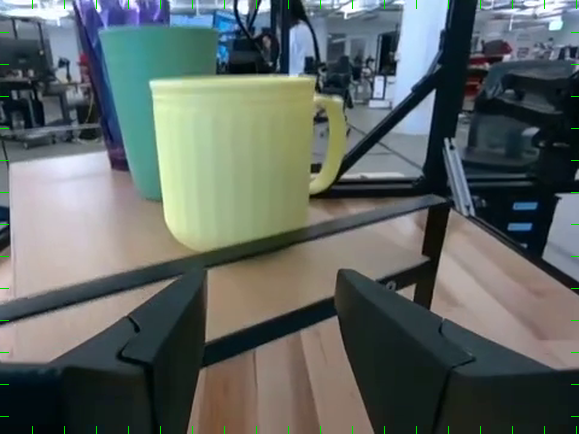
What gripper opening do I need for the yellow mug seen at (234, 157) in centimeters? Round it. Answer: Probably around 7 centimeters.
